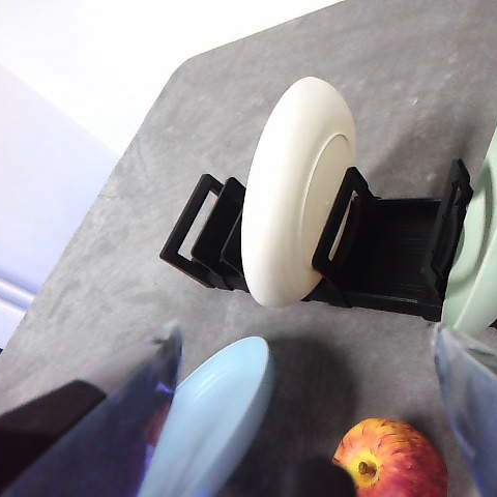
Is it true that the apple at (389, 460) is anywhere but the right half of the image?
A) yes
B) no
B) no

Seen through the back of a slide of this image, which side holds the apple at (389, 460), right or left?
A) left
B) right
A) left

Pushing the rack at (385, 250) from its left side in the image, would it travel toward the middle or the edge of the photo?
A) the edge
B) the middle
A) the edge

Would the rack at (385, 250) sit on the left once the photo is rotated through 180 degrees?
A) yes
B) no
A) yes

